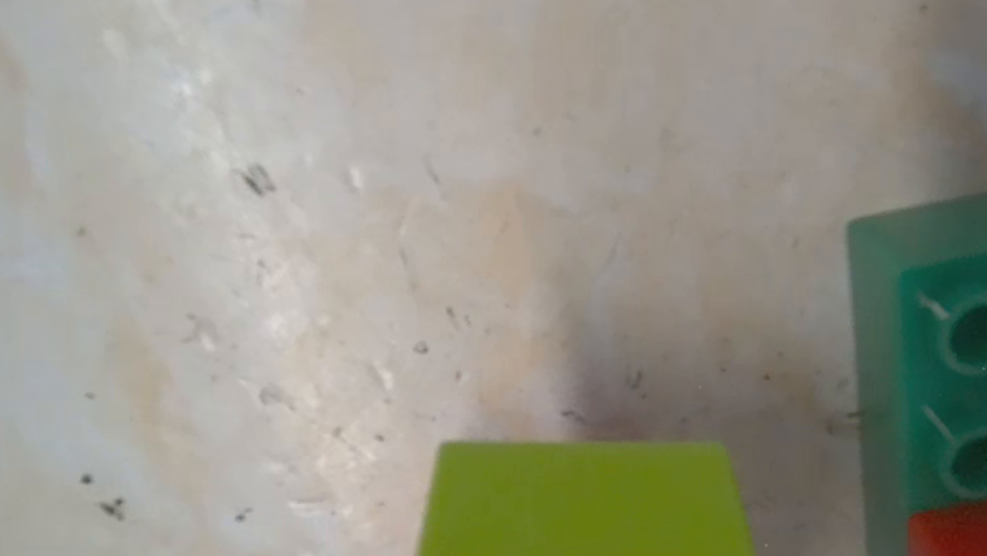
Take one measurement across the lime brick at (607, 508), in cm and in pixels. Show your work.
Actual size ≈ 3.1 cm
Edges: (427, 508), (743, 508)
Apparent size = 743 − 427 = 316 px
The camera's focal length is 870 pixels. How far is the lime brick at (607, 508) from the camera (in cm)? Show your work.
Depth = focal length × actual size ÷ apparent size = 870 × 3.1 ÷ 316 = 8.5 cm
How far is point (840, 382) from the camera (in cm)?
12.8
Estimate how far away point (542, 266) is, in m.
0.12
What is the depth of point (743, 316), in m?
0.12
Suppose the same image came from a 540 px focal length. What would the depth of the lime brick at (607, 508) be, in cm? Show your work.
Depth = focal length × actual size ÷ apparent size = 540 × 3.1 ÷ 316 = 5.3 cm
